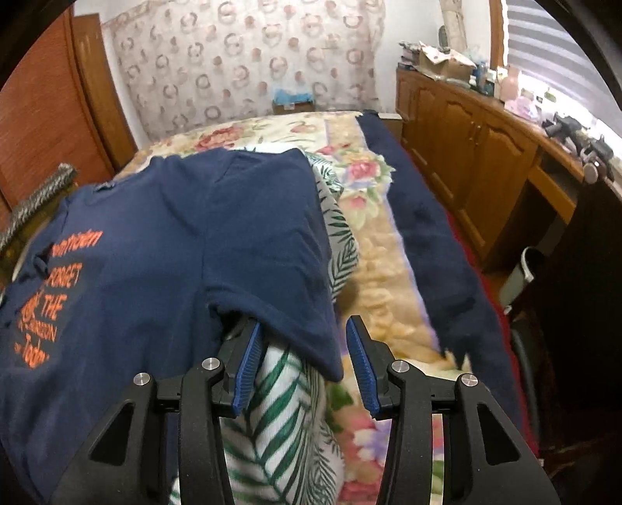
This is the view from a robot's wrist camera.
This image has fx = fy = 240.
3D distance between the bed at (x=389, y=279) and point (x=197, y=163): 36.9 cm
viewer distance to the bed at (x=389, y=279): 42.8 cm
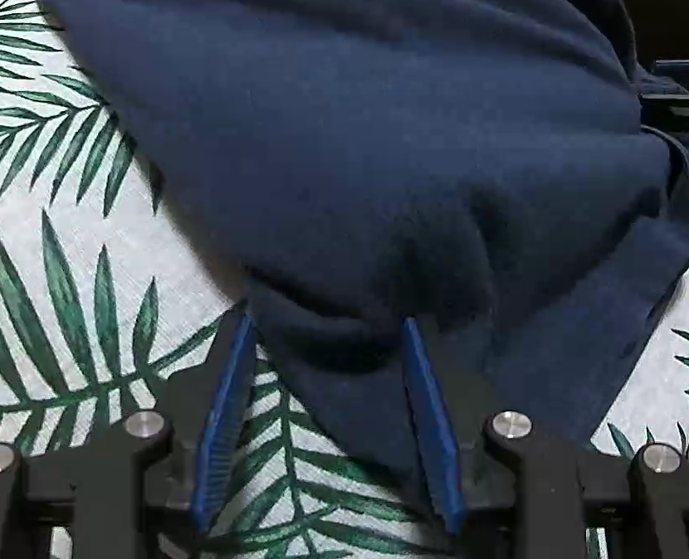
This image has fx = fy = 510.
3D distance between point (x=481, y=517) and the blue shirt at (x=338, y=76): 13.5 cm
viewer distance to the blue shirt at (x=338, y=76): 15.6 cm
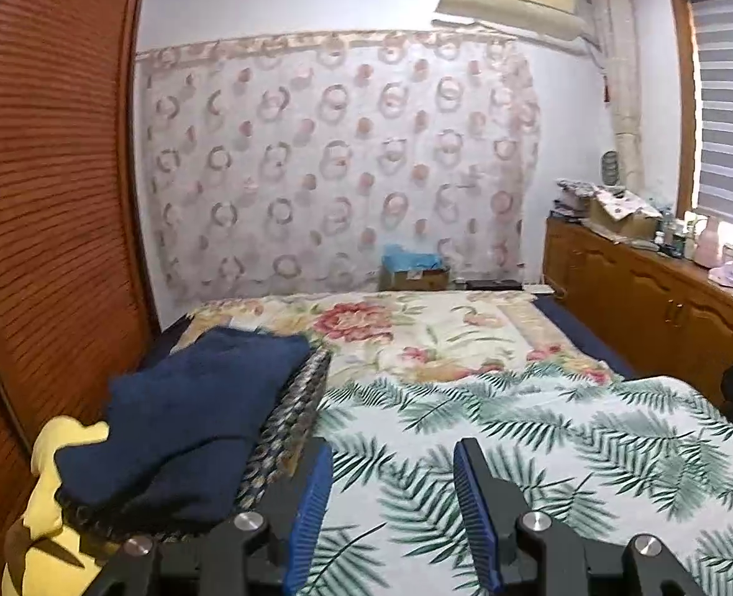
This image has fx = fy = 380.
3D distance between the folded blue cloth at (x=194, y=421) and the bed at (x=523, y=371): 78.2 cm
viewer distance to the patterned pillow at (x=287, y=427): 27.5 cm
